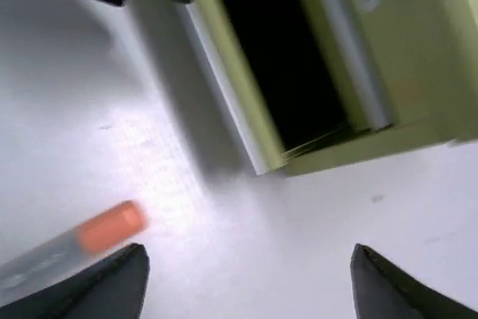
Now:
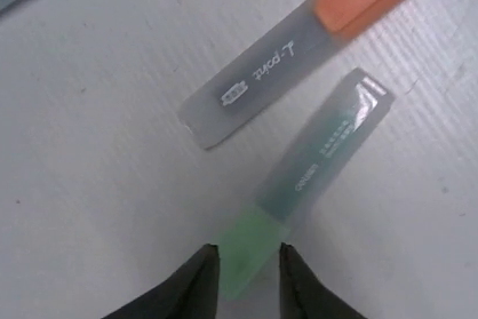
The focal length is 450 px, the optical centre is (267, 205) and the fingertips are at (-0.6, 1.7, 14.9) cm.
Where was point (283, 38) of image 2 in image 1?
[55, 249]
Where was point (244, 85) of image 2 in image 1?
[23, 276]
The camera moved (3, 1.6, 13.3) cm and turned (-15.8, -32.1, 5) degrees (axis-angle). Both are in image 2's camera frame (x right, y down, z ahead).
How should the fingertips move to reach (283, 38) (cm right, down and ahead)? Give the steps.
In image 1: (55, 249)
Lens distortion: small
Corrected for the turn = (55, 249) rotated by (15.8, 32.1, -5) degrees = (321, 129)
Shift in y = 129 - 38 = 91 px
Pixels from centre = 129 - 205 = -76 px
Depth = (focal length * move down - pixels from centre * move ahead) / shift = (450 * 1.6 - (-76) * 13.3) / 91 = (720 - (-1010.8)) / 91 = 1730.8 / 91 = 19.0 cm
Right of the camera = (x - centre x) * depth / focal length = (283 - 267) * 19.0 / 450 = 0.7 cm
Down from the camera = (y - centre y) * depth / focal length = (38 - 205) * 19.0 / 450 = -7.1 cm
Offset = (right, down, depth) - fingertips = (0.7, -7.1, 19.0) - (-0.6, 1.7, 14.9) = (1.3, -8.8, 4.1) cm
Is that point where the fingertips would close? no
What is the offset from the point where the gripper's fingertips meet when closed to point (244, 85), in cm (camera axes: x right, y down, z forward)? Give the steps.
In image 1: (23, 276)
Lens distortion: small
Corrected for the turn = (23, 276) rotated by (15.8, 32.1, -5) degrees = (298, 155)
Shift in y = 155 - 85 = 70 px
Pixels from centre = 155 - 205 = -50 px
Depth = (focal length * move down - pixels from centre * move ahead) / shift = (450 * 1.6 - (-50) * 13.3) / 70 = (720 - (-665)) / 70 = 1385 / 70 = 19.8 cm
Right of the camera = (x - centre x) * depth / focal length = (244 - 267) * 19.8 / 450 = -1.0 cm
Down from the camera = (y - centre y) * depth / focal length = (85 - 205) * 19.8 / 450 = -5.3 cm
Offset = (right, down, depth) - fingertips = (-1.0, -5.3, 19.8) - (-0.6, 1.7, 14.9) = (-0.4, -7.0, 4.9) cm
Is that point where the fingertips would close? no
